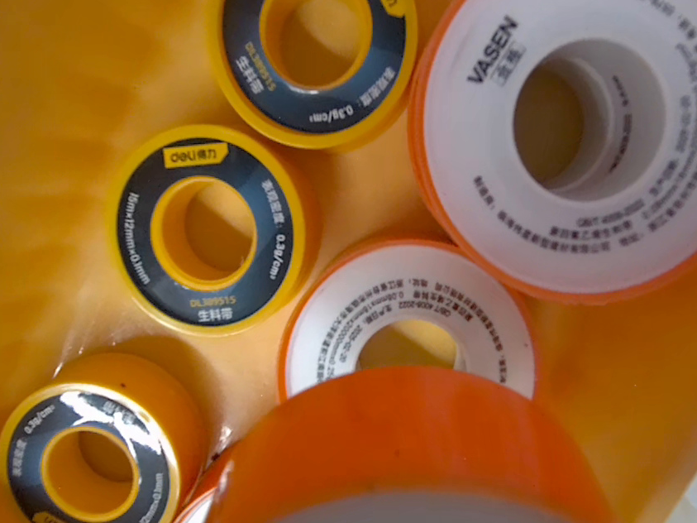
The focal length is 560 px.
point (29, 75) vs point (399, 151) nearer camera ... point (29, 75)
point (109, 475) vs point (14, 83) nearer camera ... point (14, 83)
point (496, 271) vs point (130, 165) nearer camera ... point (496, 271)
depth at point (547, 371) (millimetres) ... 155
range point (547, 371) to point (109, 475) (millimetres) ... 136
